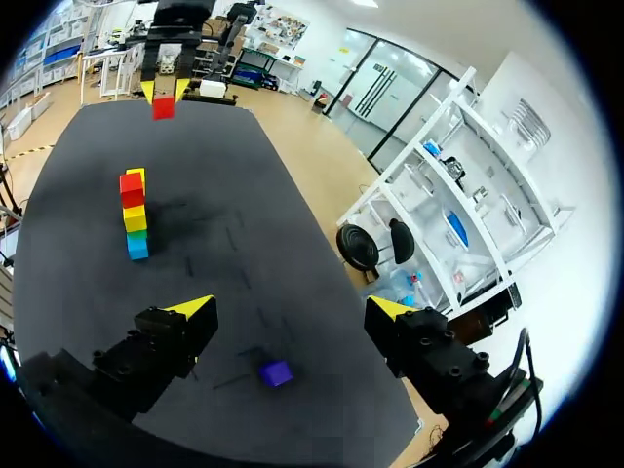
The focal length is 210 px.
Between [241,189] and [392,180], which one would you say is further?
[392,180]

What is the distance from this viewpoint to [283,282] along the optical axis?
346 millimetres

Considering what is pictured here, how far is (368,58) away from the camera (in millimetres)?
2439

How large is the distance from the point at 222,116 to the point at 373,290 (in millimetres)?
1249

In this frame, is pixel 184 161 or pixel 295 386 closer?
pixel 295 386

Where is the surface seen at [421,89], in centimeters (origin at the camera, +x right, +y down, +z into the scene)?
(172.5, -194.6, 202.2)

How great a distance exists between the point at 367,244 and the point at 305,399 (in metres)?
1.06

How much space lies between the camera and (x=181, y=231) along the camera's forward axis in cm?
30.4

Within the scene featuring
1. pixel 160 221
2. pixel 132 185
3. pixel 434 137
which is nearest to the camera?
pixel 132 185

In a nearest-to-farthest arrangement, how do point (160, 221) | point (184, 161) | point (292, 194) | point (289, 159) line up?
1. point (160, 221)
2. point (184, 161)
3. point (292, 194)
4. point (289, 159)

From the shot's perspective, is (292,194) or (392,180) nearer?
(292,194)

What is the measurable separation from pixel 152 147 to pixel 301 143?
2.16 meters

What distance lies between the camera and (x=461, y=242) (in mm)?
951

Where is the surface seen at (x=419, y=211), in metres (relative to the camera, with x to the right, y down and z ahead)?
(0.937, -0.127, 1.403)

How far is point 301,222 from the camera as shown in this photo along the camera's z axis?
18.11 inches

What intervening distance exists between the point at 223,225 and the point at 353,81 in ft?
12.10

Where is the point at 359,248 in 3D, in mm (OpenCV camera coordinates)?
(346, 119, 1148)

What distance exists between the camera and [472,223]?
46.17 inches

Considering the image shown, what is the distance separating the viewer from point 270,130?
218.6cm

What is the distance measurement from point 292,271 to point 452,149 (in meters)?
1.68

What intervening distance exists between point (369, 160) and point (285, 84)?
6.944ft

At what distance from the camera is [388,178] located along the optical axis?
4.836 feet

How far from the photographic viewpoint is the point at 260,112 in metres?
2.37
